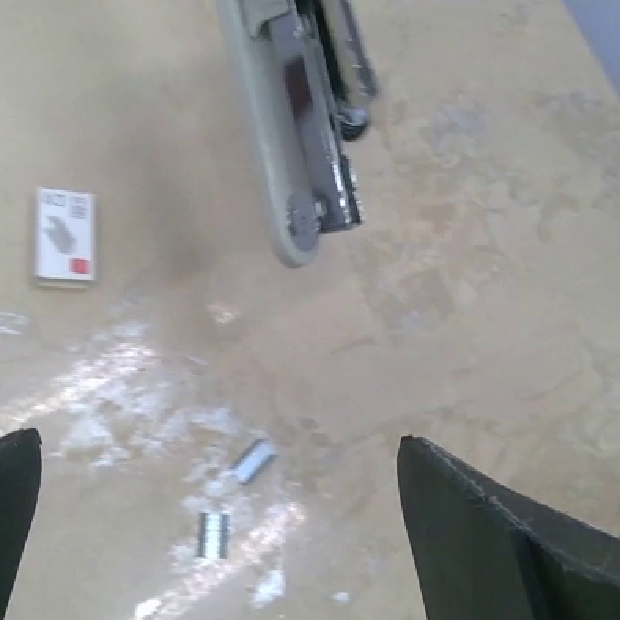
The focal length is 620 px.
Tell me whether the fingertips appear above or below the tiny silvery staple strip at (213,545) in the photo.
In the photo, the fingertips are above the tiny silvery staple strip at (213,545).
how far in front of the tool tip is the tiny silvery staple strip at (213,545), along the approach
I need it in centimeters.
6.7 cm forward.
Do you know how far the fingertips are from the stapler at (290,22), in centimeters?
Approximately 19.9 cm.
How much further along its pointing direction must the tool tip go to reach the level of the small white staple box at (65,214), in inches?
8.0 in forward.
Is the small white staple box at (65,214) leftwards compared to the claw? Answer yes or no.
yes
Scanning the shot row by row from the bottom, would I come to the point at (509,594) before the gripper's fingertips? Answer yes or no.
Yes.
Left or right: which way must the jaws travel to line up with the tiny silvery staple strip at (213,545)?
That's left.
